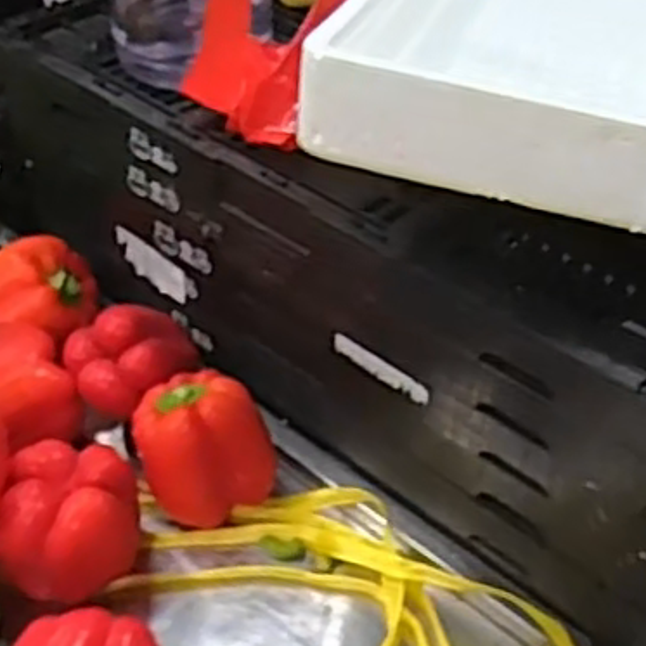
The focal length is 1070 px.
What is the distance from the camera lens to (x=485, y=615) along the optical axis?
2.185 feet

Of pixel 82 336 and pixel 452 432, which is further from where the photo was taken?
pixel 82 336

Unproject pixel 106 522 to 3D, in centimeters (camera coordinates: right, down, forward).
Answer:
(-13.4, 12.4, 67.5)

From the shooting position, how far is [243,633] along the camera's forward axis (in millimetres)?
670

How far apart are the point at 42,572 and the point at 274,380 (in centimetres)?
20.7

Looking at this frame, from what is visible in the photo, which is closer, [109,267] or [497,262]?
[497,262]

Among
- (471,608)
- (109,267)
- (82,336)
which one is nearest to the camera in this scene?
(471,608)

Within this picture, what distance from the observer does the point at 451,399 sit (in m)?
0.63

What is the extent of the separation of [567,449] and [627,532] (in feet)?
0.19

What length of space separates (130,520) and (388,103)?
0.34 meters

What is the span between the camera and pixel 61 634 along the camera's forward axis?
58.7 cm

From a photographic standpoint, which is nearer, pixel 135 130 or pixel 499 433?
pixel 499 433

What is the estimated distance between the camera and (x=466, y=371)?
0.60 metres

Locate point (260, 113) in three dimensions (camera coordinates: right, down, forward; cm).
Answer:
(-3.9, -13.4, 68.9)

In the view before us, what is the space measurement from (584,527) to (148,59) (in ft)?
1.51

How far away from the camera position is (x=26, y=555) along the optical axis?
64.4 cm

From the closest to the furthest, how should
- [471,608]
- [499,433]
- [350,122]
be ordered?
[350,122]
[499,433]
[471,608]

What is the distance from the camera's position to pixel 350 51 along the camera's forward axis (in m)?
0.55

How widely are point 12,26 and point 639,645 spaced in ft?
2.04

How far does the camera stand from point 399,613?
0.66 m

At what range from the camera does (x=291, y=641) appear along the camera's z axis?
2.191 ft

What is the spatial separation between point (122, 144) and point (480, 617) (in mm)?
401

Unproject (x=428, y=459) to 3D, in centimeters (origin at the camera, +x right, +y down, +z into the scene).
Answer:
(6.7, 8.6, 66.6)
